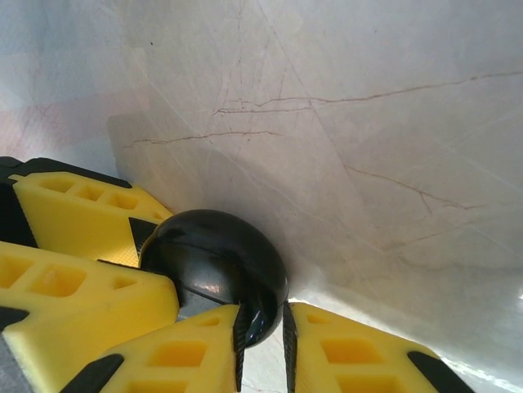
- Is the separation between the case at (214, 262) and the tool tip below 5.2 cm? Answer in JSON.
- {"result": true}
